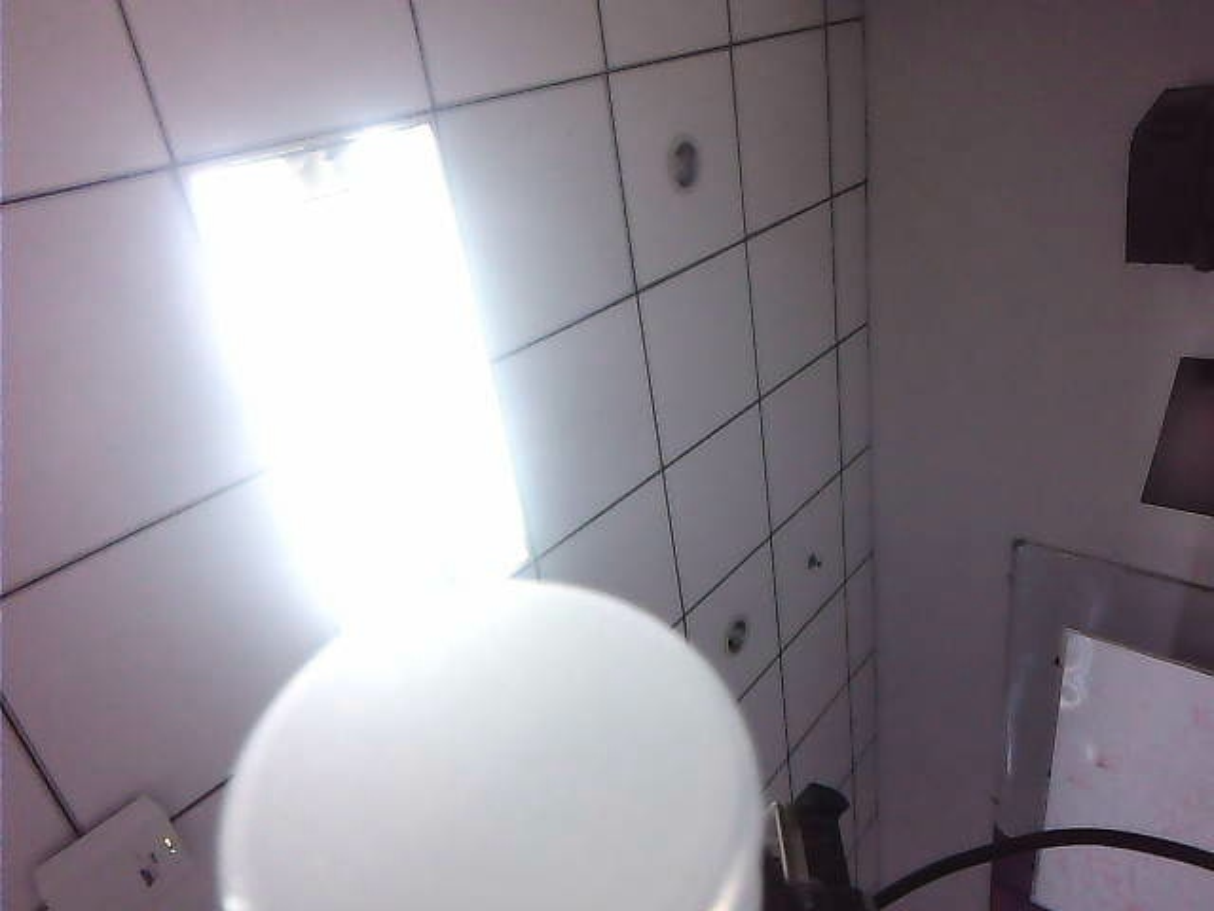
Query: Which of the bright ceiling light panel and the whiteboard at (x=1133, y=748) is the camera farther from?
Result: The whiteboard.
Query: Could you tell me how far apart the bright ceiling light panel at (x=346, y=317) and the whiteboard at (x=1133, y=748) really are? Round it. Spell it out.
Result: One hundred twenty-two inches.
